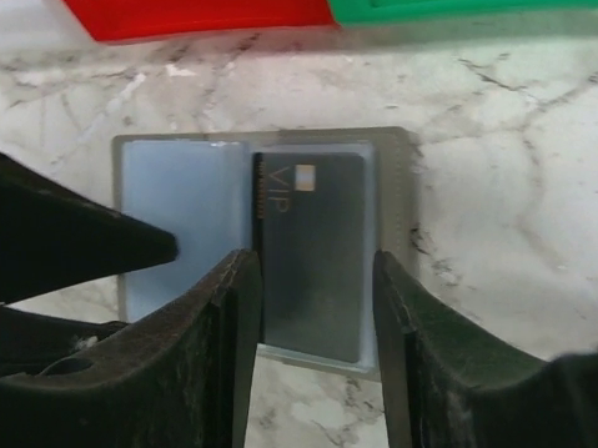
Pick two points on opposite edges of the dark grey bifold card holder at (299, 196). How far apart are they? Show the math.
Physical size ~ 10.1 cm
Edge pixels: (263, 133), (270, 356)
Apparent size = sqrt((270 - 263)**2 + (356 - 133)**2) = 223 px
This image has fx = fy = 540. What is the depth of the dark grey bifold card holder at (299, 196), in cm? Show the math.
Depth = focal length * physical size / apparent size = 540 * 10.1 / 223 = 24.5 cm
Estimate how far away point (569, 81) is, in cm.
19.5
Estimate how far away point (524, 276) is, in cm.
20.5
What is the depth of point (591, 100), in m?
0.192
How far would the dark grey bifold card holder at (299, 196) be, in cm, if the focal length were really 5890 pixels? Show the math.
Depth = focal length * physical size / apparent size = 5890 * 10.1 / 223 = 266.8 cm
